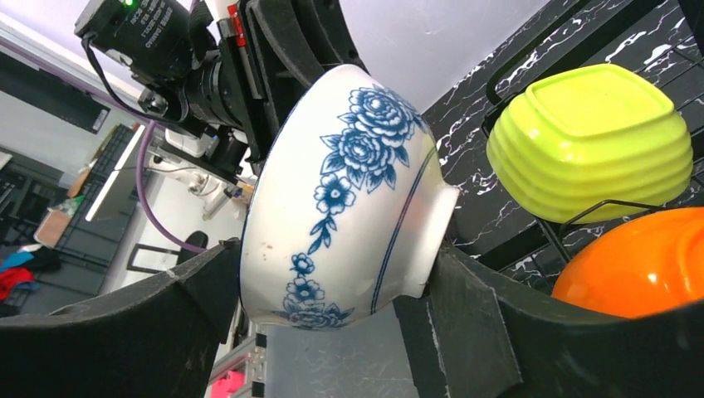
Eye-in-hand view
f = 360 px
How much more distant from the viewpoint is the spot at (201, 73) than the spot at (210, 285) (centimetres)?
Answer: 13.9cm more distance.
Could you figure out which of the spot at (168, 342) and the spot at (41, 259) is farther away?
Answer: The spot at (41, 259) is further.
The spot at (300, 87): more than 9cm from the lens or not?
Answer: Yep
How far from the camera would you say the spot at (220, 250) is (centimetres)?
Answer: It's roughly 12.2cm from the lens.
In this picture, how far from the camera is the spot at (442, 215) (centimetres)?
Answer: It's roughly 12.8cm from the lens.
